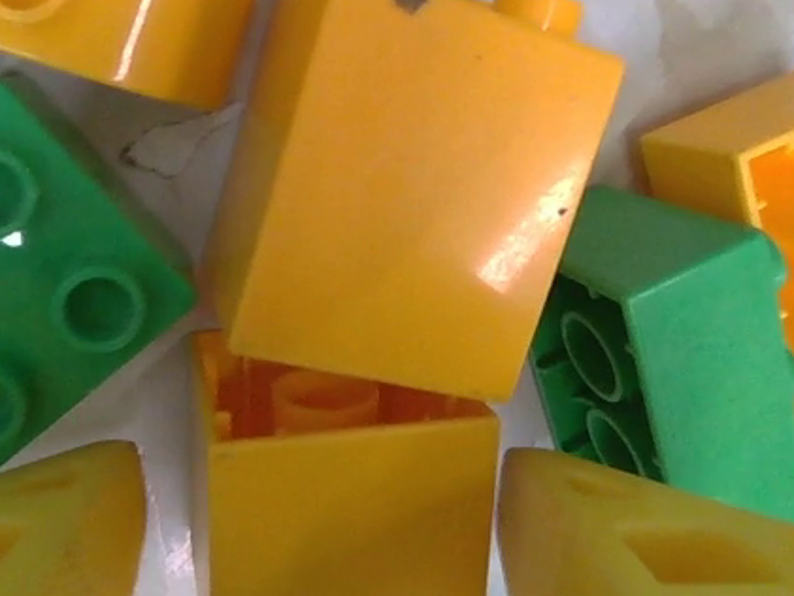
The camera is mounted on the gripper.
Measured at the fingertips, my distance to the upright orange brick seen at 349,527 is 12 millimetres.
